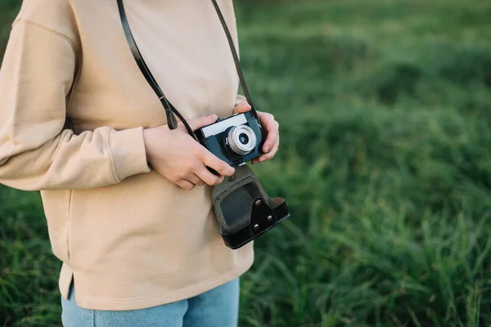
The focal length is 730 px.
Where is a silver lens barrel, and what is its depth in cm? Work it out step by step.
Position in the image: (241, 140)
Edge pixels: (237, 126), (246, 154)
Size in the image = √((246 - 237)² + (154 - 126)²) = 29 px
Actual size ≈ 4.8 cm
Distance = focal length · actual size / size in the image = 730 · 4.8 / 29 = 120.8 cm
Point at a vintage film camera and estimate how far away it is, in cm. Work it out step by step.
Position in the image: (233, 138)
Edge pixels: (196, 136), (262, 139)
Size in the image = √((262 - 196)² + (139 - 136)²) = 66 px
Actual size ≈ 10.8 cm
Distance = focal length · actual size / size in the image = 730 · 10.8 / 66 = 119.5 cm
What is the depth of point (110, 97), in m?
1.148
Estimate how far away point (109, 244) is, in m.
1.164
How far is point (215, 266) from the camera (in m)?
1.266
